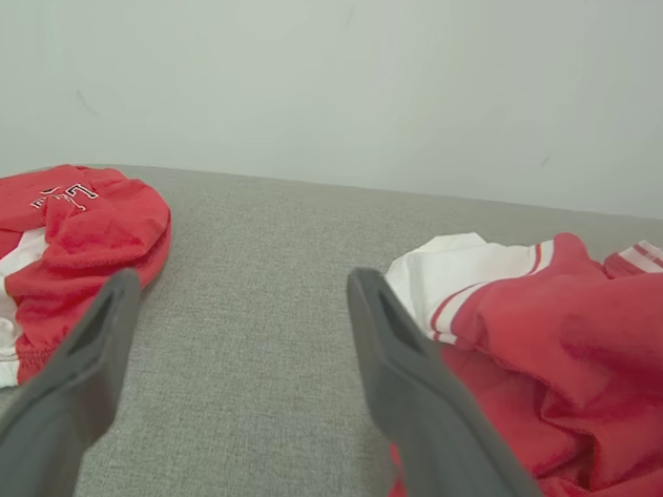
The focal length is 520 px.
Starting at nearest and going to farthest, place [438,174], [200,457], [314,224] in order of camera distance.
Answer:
[200,457], [314,224], [438,174]

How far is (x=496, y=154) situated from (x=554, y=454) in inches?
20.26

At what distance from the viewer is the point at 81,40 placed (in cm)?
58.7

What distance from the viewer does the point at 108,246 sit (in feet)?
0.914

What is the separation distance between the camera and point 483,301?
0.809ft

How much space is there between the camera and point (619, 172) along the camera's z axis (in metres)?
0.691

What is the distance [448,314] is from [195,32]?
48.8 cm

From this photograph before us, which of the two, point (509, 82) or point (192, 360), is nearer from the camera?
point (192, 360)

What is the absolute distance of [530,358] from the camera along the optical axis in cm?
21.6

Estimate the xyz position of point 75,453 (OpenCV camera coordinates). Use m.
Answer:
(-0.039, 0.032, 0.071)

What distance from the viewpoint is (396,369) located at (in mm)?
85

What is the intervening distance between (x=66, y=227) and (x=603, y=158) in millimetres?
636

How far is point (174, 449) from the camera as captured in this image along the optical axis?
216 millimetres

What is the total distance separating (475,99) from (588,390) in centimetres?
48.6

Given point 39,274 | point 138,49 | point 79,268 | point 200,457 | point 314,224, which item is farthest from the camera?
point 138,49

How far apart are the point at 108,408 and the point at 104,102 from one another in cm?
63.5

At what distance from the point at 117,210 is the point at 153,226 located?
25 millimetres

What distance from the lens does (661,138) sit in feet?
2.209

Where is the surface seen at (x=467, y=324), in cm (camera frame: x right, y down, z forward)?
(6.4, 3.7, 25.5)

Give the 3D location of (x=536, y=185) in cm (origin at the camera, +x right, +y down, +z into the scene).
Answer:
(25.5, -7.9, 69.4)

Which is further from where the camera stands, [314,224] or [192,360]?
[314,224]

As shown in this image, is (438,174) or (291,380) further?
(438,174)

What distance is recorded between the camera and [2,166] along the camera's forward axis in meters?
0.648
